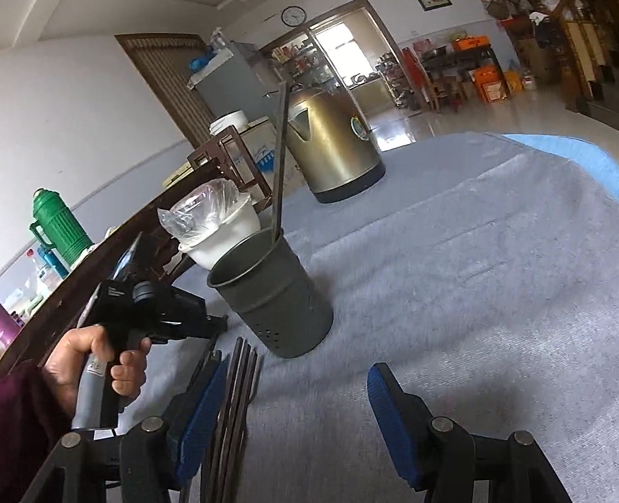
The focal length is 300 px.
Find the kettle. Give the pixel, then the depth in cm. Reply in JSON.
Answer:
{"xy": [332, 146], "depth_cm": 49.6}

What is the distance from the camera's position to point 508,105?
252.1cm

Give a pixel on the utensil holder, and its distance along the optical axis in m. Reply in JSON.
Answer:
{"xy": [274, 305], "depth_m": 0.235}

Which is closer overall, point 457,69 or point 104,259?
point 104,259

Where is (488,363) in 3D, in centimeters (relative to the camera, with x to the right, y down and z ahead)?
(12.0, 7.0, 15.8)

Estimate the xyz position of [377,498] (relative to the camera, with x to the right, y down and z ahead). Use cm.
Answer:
(4.2, 13.9, 12.2)

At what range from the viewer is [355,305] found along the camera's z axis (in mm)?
281

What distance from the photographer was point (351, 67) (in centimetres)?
397.9

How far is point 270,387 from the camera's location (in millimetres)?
242

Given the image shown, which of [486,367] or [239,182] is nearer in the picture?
[486,367]

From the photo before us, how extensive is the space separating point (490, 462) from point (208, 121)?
10.600 ft

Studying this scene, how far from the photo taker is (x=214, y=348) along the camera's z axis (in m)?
0.344

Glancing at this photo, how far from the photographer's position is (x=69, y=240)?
738mm

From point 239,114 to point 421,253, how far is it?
2.341 metres

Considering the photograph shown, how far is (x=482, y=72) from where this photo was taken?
2773 millimetres

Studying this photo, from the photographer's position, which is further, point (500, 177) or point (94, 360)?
point (500, 177)

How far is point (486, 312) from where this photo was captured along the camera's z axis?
0.629ft

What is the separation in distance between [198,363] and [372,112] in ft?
16.110

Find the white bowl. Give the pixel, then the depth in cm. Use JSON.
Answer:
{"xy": [227, 232], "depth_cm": 52.4}

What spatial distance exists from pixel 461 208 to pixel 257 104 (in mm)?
2808
